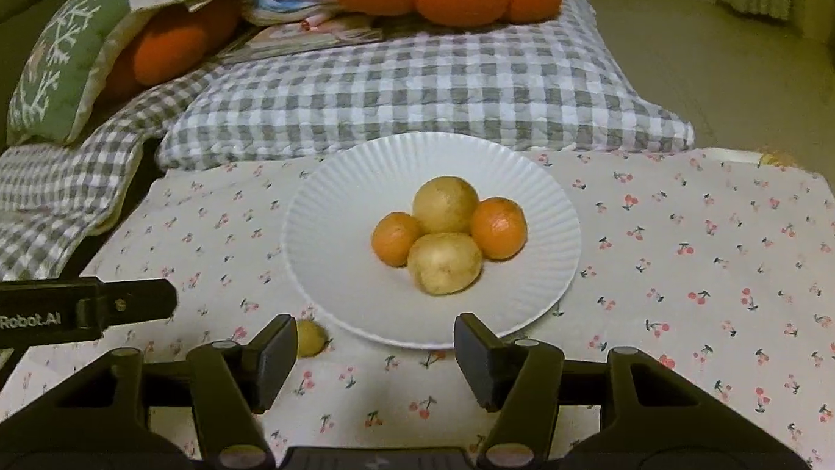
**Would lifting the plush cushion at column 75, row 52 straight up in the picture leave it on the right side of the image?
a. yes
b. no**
b.

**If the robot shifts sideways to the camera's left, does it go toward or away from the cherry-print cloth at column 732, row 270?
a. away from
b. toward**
a.

